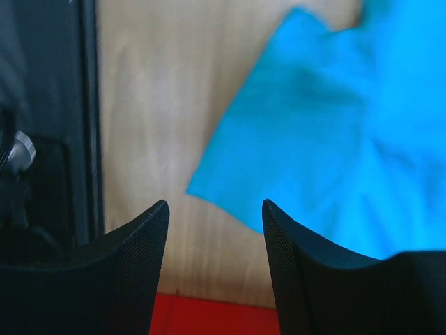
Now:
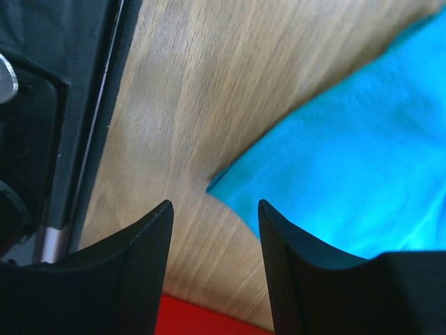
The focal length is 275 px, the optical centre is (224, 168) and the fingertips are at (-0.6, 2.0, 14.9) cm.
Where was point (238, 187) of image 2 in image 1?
[209, 181]
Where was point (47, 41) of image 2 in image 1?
[48, 117]
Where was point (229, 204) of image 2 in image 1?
[209, 198]
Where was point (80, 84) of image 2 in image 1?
[76, 141]
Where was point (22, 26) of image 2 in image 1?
[30, 112]
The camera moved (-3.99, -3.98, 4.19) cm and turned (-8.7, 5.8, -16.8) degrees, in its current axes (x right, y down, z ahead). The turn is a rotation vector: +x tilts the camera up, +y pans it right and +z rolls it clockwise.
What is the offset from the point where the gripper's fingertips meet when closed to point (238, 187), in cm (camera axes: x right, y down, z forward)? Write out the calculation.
Match in image 1: (209, 181)
Lens distortion: small
Corrected for the turn = (209, 181) rotated by (8.7, -5.8, 16.8) degrees = (184, 130)
Parallax in y = 130 - 187 = -57 px
Pixels from centre = 130 - 168 = -38 px
Depth = (focal length * move down - pixels from centre * move ahead) / parallax = (275 * (-3.98) - (-38) * 4.19) / (-57) = (-1094.5 - (-159.22)) / (-57) = -935.28 / (-57) = 16.4 cm
Right of the camera = (x - centre x) * depth / focal length = (238 - 224) * 16.4 / 275 = 0.8 cm
Down from the camera = (y - centre y) * depth / focal length = (187 - 168) * 16.4 / 275 = 1.1 cm
From the fingertips = (right, down, depth) - fingertips = (0.8, 1.1, 16.4) - (-0.6, 2.0, 14.9) = (1.4, -0.9, 1.5) cm
Would closing now pinch that exact spot? no
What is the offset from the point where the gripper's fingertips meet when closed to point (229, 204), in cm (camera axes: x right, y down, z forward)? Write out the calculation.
Match in image 1: (209, 198)
Lens distortion: small
Corrected for the turn = (209, 198) rotated by (8.7, -5.8, 16.8) degrees = (179, 147)
Parallax in y = 147 - 204 = -57 px
Pixels from centre = 147 - 168 = -21 px
Depth = (focal length * move down - pixels from centre * move ahead) / parallax = (275 * (-3.98) - (-21) * 4.19) / (-57) = (-1094.5 - (-87.99)) / (-57) = -1006.51 / (-57) = 17.7 cm
Right of the camera = (x - centre x) * depth / focal length = (229 - 224) * 17.7 / 275 = 0.3 cm
Down from the camera = (y - centre y) * depth / focal length = (204 - 168) * 17.7 / 275 = 2.3 cm
From the fingertips = (right, down, depth) - fingertips = (0.3, 2.3, 17.7) - (-0.6, 2.0, 14.9) = (0.9, 0.3, 2.8) cm
Would closing now pinch that exact spot? no
